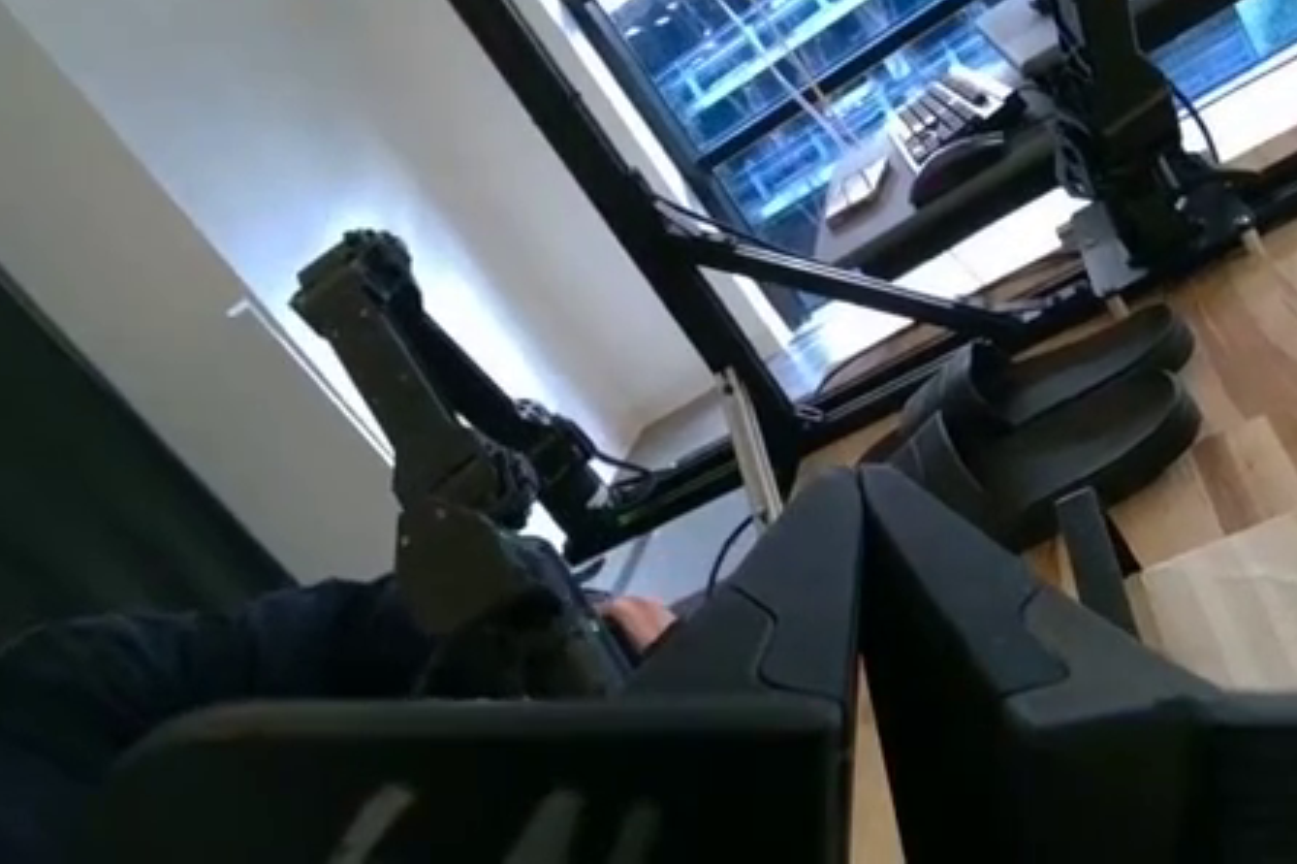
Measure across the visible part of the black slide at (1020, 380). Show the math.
Actual size: about 19.7 cm
Opposite edges: (906, 408), (1194, 339)
Size in the image = sqrt((1194 - 906)^2 + (408 - 339)^2) = 296 px
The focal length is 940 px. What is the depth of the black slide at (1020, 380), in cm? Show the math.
Depth = focal length * actual size / size in the image = 940 * 19.7 / 296 = 62.6 cm
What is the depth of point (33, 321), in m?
1.87
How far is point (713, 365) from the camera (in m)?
0.84
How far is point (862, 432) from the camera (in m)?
0.84
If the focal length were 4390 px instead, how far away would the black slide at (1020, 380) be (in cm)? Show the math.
Depth = focal length * actual size / size in the image = 4390 * 19.7 / 296 = 292.2 cm
